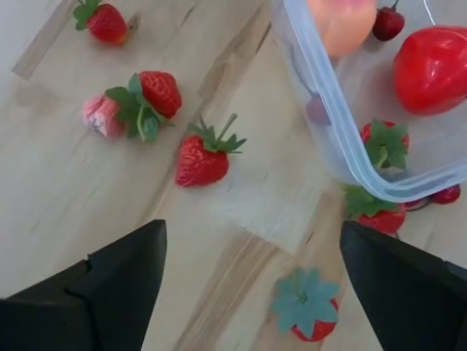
If the robot must leave behind whichever item appears nearer the top of the photo, which of the red cherry at (449,198) or the large red fruit at (448,58) does it take?
A: the red cherry
B: the large red fruit
Answer:
A
To tow the large red fruit at (448,58) toward the nearer side edge of the picture, do you pull it right?
A: yes
B: no
Answer:
A
